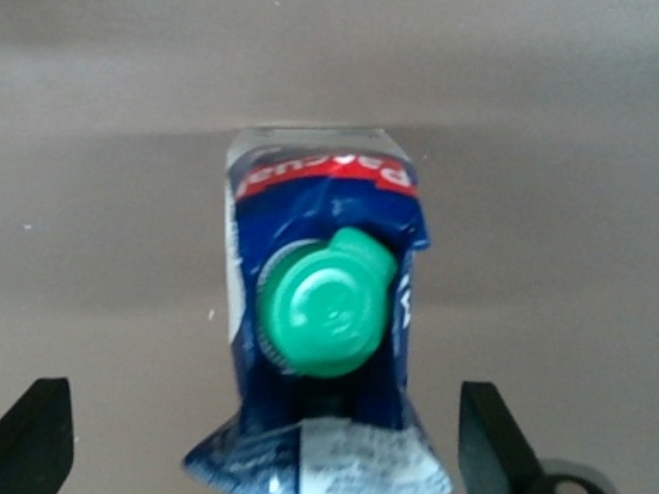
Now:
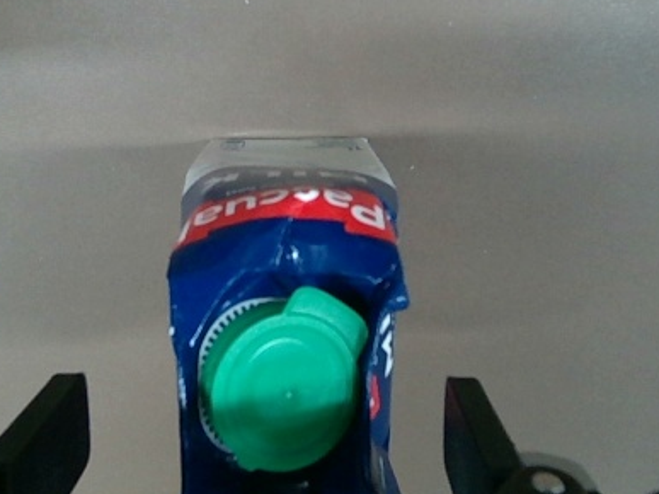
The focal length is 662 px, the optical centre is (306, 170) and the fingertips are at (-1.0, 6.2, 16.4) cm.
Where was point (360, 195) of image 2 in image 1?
[388, 160]
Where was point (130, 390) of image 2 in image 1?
[161, 361]
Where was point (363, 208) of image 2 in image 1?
[391, 170]
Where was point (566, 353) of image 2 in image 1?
[567, 331]
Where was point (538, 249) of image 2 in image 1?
[541, 234]
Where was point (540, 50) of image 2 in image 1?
[543, 50]
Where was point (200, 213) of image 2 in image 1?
[253, 174]
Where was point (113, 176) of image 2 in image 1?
[152, 161]
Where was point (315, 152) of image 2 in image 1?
[339, 138]
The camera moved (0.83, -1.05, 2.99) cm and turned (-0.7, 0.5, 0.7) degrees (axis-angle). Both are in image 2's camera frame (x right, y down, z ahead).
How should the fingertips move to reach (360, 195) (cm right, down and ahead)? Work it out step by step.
Match in image 1: (388, 160)
Lens distortion: small
With the camera's turn undone = (388, 160) rotated by (0.7, -0.5, -0.7) degrees = (382, 151)
Disparity in y = 151 - 195 = -44 px
Pixels from centre = 151 - 170 = -19 px
Depth = (focal length × move down - pixels from centre × move ahead) / disparity = (662 × (-1.05) - (-19) × 2.99) / (-44) = (-695.1 - (-56.81)) / (-44) = -638.29 / (-44) = 14.5 cm
Right of the camera = (x - centre x) × depth / focal length = (360 - 306) × 14.5 / 662 = 1.2 cm
Down from the camera = (y - centre y) × depth / focal length = (195 - 170) × 14.5 / 662 = 0.5 cm
From the fingertips = (right, down, depth) - fingertips = (1.2, 0.5, 14.5) - (-1.0, 6.2, 16.4) = (2.2, -5.7, -1.9) cm
Between the fingers? no
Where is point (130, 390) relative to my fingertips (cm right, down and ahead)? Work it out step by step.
Match in image 1: (161, 361)
Lens distortion: small
With the camera's turn undone = (161, 361) rotated by (0.7, -0.5, -0.7) degrees = (158, 354)
Disparity in y = 354 - 390 = -36 px
Pixels from centre = 354 - 170 = 184 px
Depth = (focal length × move down - pixels from centre × move ahead) / disparity = (662 × (-1.05) - 184 × 2.99) / (-36) = (-695.1 - 550.16) / (-36) = -1245.26 / (-36) = 34.6 cm
Right of the camera = (x - centre x) × depth / focal length = (130 - 306) × 34.6 / 662 = -9.2 cm
Down from the camera = (y - centre y) × depth / focal length = (390 - 170) × 34.6 / 662 = 11.5 cm
From the fingertips = (right, down, depth) - fingertips = (-9.2, 11.5, 34.6) - (-1.0, 6.2, 16.4) = (-8.2, 5.3, 18.2) cm
Between the fingers? no
